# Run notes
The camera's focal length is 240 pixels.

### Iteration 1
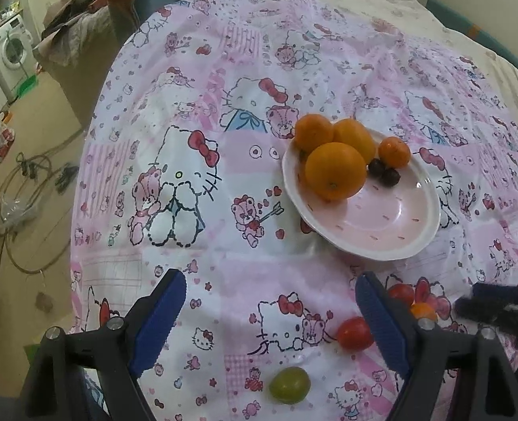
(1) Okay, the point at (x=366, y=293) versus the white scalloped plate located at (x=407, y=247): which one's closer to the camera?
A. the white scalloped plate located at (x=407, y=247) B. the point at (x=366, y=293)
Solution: B
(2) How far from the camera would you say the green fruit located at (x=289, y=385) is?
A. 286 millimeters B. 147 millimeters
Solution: B
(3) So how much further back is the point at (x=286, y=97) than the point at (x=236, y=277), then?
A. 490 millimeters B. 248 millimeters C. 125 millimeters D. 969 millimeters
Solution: C
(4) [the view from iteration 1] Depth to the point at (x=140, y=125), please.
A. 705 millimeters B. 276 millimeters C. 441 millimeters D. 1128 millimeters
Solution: B

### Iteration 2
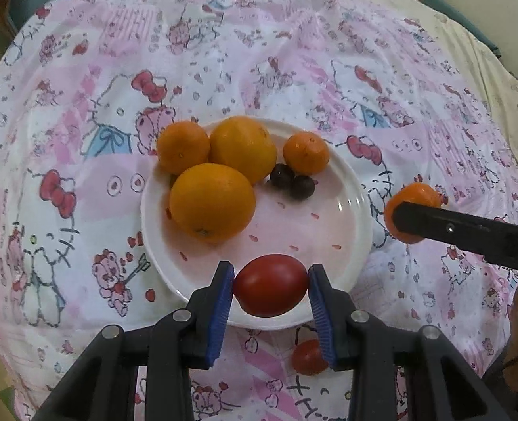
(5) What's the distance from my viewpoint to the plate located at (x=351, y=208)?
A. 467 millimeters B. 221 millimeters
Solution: B
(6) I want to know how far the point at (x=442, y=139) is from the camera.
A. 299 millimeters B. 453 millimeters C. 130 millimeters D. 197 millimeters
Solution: A
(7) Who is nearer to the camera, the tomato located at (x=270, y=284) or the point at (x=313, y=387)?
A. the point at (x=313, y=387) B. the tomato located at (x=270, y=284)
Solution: B

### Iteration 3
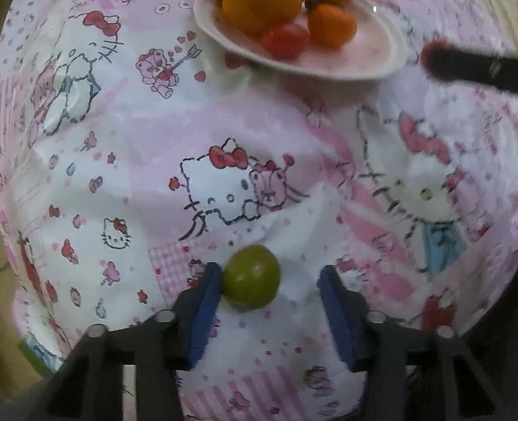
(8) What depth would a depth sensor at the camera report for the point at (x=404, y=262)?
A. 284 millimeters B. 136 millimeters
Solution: B
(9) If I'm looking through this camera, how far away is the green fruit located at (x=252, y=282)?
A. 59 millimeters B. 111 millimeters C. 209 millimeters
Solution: B
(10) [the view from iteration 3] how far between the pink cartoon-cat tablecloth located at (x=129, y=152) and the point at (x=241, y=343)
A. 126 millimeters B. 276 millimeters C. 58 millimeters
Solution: A
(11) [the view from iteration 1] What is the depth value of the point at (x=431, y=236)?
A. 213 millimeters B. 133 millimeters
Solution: A
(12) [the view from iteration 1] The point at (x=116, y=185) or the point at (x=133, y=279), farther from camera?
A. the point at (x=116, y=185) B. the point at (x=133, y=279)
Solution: A
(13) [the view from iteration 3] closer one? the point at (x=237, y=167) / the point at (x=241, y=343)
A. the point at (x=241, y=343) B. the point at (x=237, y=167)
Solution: A
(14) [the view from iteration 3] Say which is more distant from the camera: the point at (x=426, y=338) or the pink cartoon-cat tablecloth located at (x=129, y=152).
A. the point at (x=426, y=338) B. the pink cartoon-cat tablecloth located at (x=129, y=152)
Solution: B
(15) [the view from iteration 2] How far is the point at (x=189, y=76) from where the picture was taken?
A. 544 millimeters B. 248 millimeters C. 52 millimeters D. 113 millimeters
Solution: B
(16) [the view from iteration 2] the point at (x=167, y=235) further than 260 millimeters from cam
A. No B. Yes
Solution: A
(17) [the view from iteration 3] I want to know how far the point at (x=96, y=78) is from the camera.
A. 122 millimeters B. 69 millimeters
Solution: A
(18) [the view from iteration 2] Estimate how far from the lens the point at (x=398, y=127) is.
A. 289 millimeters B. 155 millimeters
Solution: A
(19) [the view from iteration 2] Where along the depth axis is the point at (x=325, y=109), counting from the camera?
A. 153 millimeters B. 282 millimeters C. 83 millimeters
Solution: B
